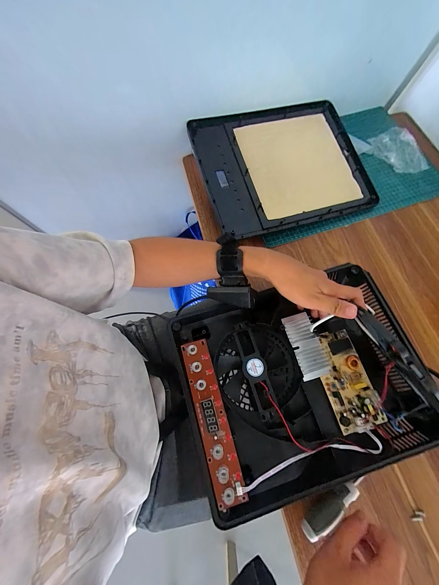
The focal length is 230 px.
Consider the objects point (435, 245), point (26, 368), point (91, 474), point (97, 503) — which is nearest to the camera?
point (26, 368)

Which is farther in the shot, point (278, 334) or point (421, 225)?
point (421, 225)

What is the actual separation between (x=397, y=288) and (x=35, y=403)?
57.2 centimetres

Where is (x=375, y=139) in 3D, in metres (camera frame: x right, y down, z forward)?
(0.369, -0.361, 0.545)

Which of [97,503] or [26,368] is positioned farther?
[97,503]

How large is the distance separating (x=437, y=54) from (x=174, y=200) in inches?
27.94

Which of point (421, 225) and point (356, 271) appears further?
point (421, 225)

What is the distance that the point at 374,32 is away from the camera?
429 millimetres

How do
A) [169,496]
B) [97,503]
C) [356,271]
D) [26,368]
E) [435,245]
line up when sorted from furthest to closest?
[435,245], [169,496], [356,271], [97,503], [26,368]

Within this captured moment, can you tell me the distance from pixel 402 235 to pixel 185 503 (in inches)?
26.34

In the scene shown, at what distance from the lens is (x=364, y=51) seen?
454mm

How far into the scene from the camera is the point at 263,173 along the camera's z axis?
0.472 m

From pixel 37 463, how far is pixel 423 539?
479 millimetres

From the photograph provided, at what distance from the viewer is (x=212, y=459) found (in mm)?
305

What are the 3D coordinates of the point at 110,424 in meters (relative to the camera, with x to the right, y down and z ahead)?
(-0.146, 0.177, 0.309)

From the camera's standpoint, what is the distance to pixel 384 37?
446 millimetres

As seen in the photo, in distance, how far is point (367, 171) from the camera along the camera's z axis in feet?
1.663

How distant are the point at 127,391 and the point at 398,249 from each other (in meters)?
0.565

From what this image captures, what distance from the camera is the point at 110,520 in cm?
29.5

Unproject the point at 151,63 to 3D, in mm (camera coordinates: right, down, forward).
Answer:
(-86, -293, 294)

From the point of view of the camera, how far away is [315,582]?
0.226 m

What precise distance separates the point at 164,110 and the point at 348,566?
27.07 inches

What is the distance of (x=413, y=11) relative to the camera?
42.0 cm
